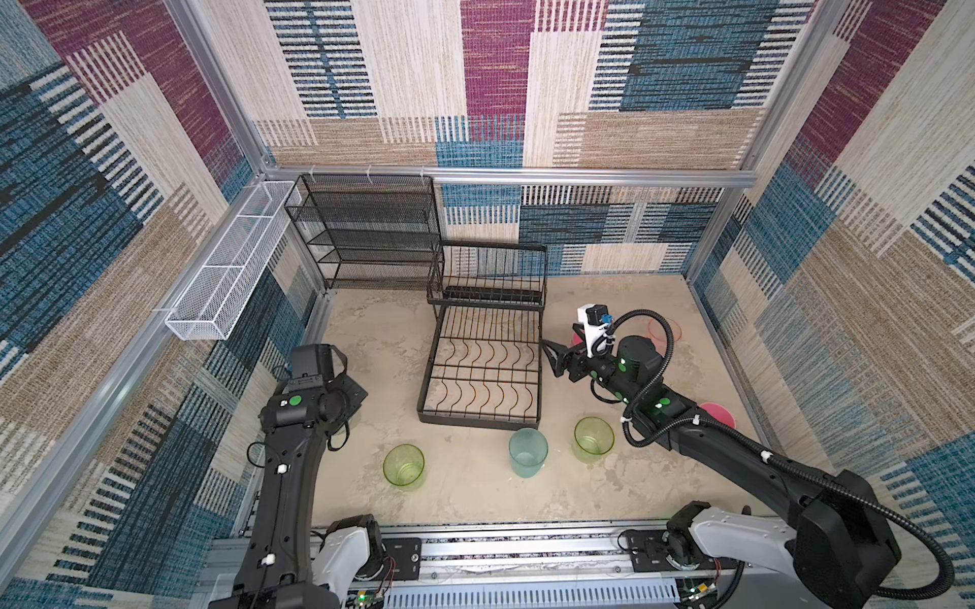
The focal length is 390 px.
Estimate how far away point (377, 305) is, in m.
1.18
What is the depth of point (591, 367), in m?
0.70
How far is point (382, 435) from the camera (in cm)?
91.6
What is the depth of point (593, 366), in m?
0.70
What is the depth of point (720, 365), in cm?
103.6
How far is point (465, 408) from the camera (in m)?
0.93
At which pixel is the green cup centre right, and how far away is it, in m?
(594, 436), 0.897 m
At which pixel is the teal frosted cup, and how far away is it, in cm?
(529, 450), 86.2 cm
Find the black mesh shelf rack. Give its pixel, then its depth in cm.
(365, 231), 112.8 cm
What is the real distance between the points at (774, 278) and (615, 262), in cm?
44.0
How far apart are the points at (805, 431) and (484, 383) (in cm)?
71.2
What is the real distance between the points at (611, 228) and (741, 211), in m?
0.33
